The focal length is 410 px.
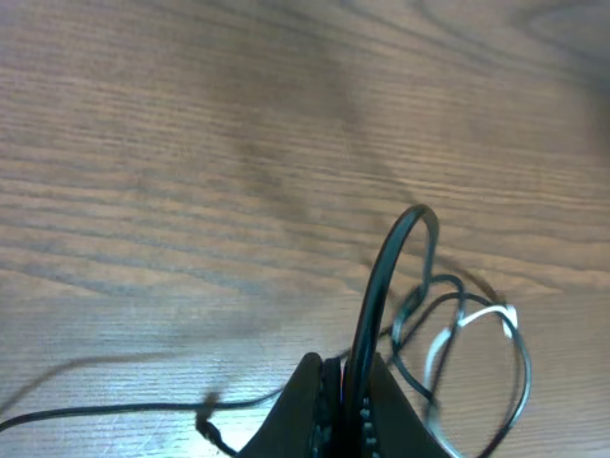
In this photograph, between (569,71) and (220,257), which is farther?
(569,71)

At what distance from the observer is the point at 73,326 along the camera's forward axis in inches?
10.82

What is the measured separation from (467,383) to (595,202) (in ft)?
0.695

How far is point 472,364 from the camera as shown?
334mm

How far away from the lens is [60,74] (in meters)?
0.278

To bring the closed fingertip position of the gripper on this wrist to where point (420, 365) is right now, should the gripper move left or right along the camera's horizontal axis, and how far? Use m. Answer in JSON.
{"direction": "right", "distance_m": 0.085}

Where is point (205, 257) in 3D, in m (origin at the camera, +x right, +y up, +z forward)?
(-0.068, -0.020, 0.292)

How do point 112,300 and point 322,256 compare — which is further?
point 322,256

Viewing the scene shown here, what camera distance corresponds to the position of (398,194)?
0.324 m

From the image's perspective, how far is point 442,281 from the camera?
0.330 m

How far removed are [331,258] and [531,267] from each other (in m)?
0.186

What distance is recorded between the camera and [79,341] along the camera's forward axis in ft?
0.903

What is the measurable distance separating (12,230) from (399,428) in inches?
11.28

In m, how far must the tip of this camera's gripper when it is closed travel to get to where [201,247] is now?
0.214

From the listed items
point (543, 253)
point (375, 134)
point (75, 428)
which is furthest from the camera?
point (543, 253)

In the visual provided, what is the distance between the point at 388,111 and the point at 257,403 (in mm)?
242

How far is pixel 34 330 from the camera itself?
0.271m

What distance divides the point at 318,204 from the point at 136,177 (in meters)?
0.125

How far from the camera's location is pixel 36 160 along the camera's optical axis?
274mm

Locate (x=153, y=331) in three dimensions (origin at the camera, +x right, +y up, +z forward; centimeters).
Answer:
(-10.0, -6.8, 28.4)

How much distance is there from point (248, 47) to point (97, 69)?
0.331ft

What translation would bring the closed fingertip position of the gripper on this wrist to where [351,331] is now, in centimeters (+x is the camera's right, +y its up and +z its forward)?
(2.8, -4.4, 21.8)

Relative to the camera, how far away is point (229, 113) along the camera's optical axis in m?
0.299

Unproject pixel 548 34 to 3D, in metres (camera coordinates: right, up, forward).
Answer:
(0.226, 0.181, 0.362)

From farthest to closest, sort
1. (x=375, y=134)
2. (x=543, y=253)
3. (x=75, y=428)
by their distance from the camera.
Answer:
(x=543, y=253) > (x=375, y=134) > (x=75, y=428)

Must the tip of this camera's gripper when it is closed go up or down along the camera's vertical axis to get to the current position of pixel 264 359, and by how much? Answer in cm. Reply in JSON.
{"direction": "down", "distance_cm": 5.9}
